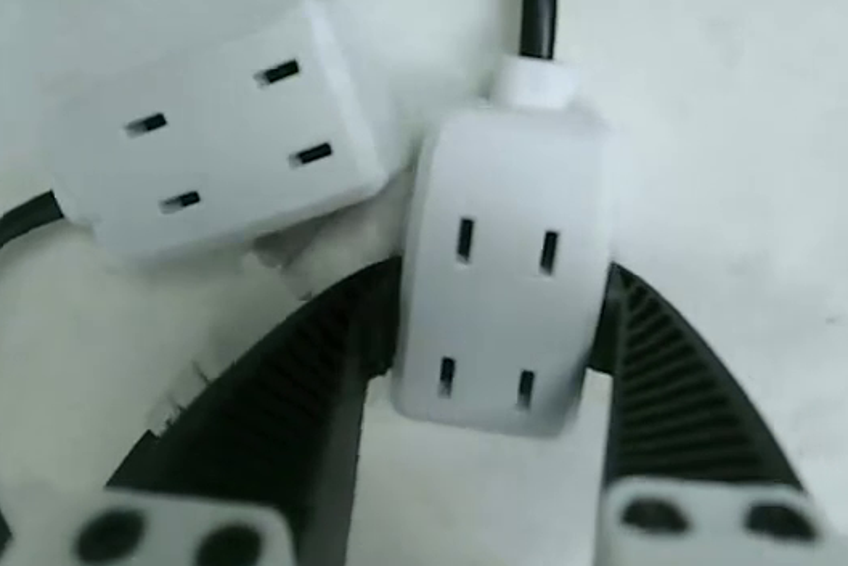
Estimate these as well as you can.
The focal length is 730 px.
Input: For a two-finger grasp, how wide is the white outlet block at <506, 216>?
Output: 1.3 in
Input: How long would the white outlet block at <506, 216> be if I held it up to a ruler?
Output: 2.4 in
Input: How far does the camera sit from the white outlet block at <506, 216>?
Output: 4.4 in
